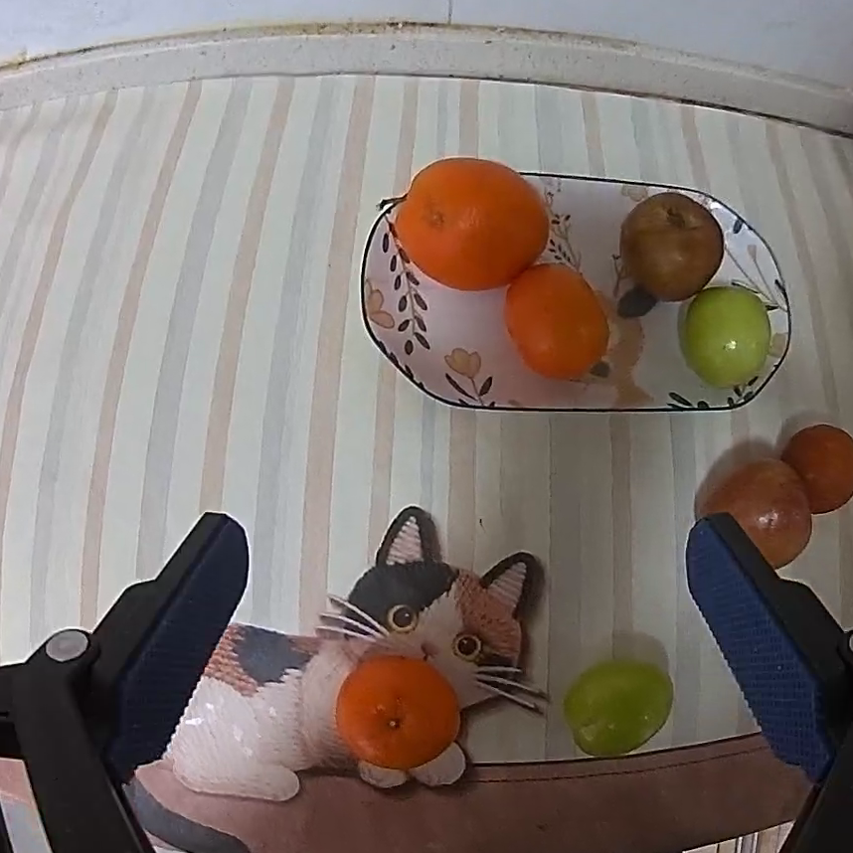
Operator: Name the smaller of the two real objects: the orange seen at (467, 221) or the green apple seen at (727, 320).
(a) the green apple
(b) the orange
Robot: a
Operator: In the wrist camera image, does the green apple need to be moved right or left to be at the tray seen at (445, 338)?
(a) right
(b) left
Robot: b
Operator: in the frame, does the green apple sit left or right of the orange seen at (467, 221)?
(a) left
(b) right
Robot: b
